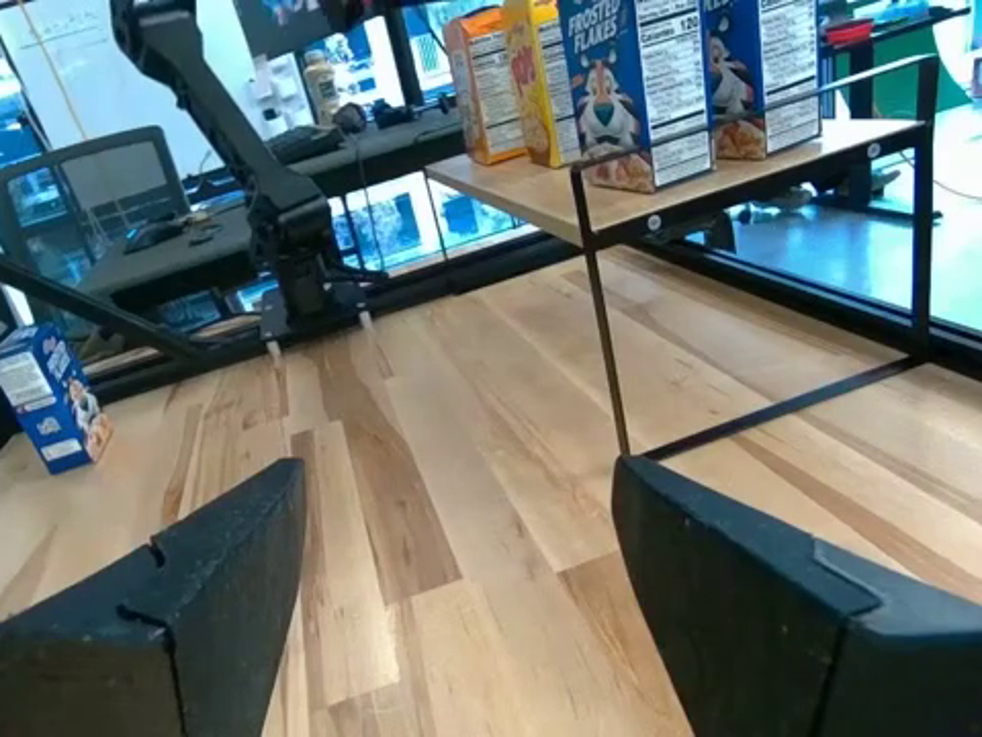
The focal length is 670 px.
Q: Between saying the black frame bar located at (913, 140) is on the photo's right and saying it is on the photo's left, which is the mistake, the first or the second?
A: The second
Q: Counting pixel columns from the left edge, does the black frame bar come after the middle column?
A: Yes
